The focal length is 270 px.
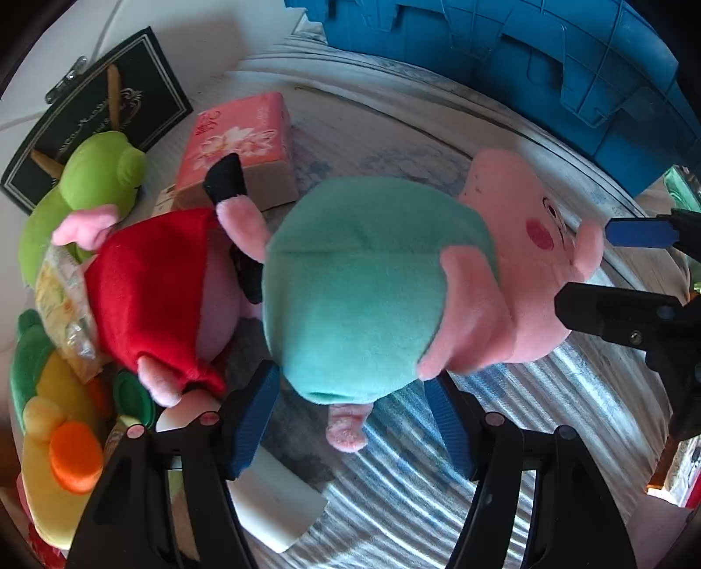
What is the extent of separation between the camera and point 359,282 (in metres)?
0.09

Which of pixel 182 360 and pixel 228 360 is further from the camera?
pixel 228 360

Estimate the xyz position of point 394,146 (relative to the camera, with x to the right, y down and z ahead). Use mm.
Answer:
(36, -118, 192)

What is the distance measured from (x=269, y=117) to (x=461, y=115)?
0.18 m

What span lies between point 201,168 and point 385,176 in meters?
0.13

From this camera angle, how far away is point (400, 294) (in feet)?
0.30

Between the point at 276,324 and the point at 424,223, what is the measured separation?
0.07 meters

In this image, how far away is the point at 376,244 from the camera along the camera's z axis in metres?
0.09

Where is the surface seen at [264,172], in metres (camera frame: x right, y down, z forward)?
(-0.053, -0.075, 0.149)

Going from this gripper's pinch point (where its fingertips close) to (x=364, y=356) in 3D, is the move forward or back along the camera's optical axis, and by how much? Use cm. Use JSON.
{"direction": "back", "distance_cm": 3.3}

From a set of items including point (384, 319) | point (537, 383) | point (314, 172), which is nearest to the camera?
point (384, 319)

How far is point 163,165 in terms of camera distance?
218mm

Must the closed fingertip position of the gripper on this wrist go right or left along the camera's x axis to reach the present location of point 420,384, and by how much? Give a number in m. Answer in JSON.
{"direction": "right", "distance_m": 0.039}

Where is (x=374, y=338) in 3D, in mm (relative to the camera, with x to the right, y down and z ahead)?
(9, 16, 95)

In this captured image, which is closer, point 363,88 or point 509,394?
point 509,394

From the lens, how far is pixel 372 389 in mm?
103

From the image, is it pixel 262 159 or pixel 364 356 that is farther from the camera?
pixel 262 159

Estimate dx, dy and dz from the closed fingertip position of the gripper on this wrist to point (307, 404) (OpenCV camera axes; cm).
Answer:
(-2.4, 2.8, 1.1)

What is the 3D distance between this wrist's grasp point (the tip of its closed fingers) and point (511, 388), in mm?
98

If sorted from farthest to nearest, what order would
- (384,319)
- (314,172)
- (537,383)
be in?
(314,172), (537,383), (384,319)

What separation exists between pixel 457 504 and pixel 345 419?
0.309ft

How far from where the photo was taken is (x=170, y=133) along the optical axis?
0.781ft

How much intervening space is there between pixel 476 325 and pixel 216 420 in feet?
0.32

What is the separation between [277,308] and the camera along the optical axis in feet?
0.33

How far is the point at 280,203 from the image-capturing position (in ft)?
0.58

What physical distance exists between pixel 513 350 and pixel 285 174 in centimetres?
16.0

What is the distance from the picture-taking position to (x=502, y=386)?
0.436 feet
